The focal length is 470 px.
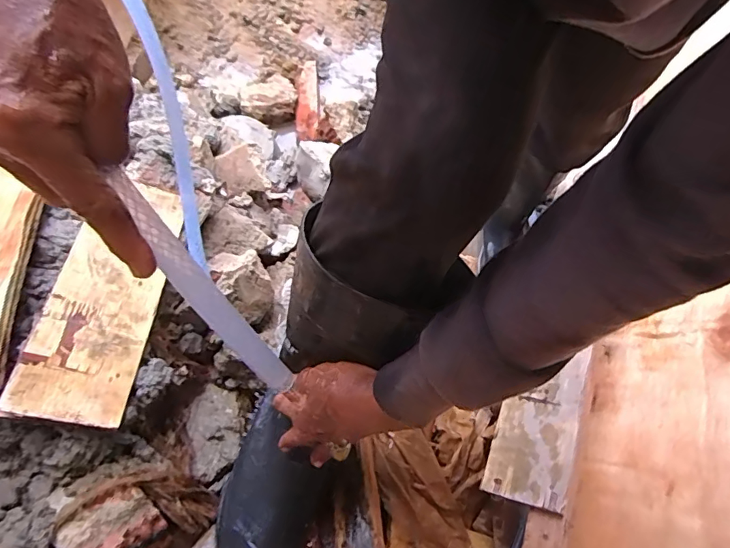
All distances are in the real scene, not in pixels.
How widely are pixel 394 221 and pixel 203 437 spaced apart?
494mm

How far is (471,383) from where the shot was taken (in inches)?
11.57

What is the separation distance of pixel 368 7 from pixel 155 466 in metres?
1.250

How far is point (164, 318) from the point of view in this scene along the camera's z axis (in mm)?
692

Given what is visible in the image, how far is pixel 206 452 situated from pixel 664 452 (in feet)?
1.906

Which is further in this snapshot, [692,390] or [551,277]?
[692,390]

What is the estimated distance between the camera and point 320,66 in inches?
49.47

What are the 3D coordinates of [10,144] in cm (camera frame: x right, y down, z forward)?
(-14.4, -5.2, 21.1)

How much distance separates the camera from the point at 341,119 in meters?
1.087

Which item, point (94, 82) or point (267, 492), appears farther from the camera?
point (267, 492)

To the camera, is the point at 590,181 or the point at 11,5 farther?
the point at 590,181

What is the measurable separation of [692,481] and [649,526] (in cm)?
7.3

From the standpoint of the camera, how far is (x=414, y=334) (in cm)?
34.6

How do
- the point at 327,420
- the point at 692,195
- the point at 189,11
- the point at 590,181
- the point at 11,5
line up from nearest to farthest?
the point at 692,195, the point at 11,5, the point at 590,181, the point at 327,420, the point at 189,11

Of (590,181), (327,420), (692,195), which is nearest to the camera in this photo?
(692,195)

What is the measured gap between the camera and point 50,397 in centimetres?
52.0

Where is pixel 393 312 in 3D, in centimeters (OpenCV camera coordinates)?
(2.2, 2.8, 34.2)

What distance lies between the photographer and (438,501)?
1.952ft

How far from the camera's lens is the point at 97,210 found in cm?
24.0

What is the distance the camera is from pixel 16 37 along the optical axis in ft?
0.674

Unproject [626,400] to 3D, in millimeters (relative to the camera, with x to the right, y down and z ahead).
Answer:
(364, 176, 619)

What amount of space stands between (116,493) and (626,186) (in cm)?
56.6

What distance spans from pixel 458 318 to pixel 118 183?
0.207 meters
